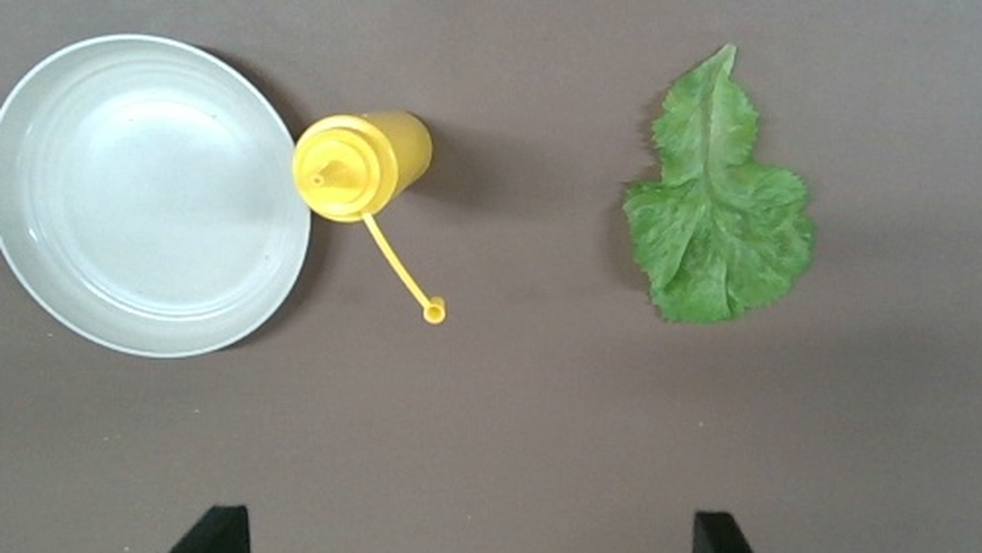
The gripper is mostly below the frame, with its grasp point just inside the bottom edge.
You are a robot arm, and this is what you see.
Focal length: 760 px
gripper cam: up or down to line up with the green lettuce leaf?
[A] down
[B] up
B
Which way should you move, and how far in each direction, so you point directly at the yellow squeeze bottle?
[A] 6.1 cm to the right, 8.0 cm down
[B] 6.1 cm to the left, 8.0 cm up
[C] 6.1 cm to the left, 8.0 cm down
[D] 6.1 cm to the right, 8.0 cm up
B
How far in front of the tool tip does the green lettuce leaf sit along the tool axis, ignoring sideways offset?
[A] 30.8 cm
[B] 18.8 cm
[C] 11.5 cm
[D] 50.4 cm
A
In image terms, is the green lettuce leaf left of the end effector?
[A] No
[B] Yes
A
Along the gripper's pointing direction, would the yellow squeeze bottle lie beyond a 9.4 cm advance?
[A] No
[B] Yes
B
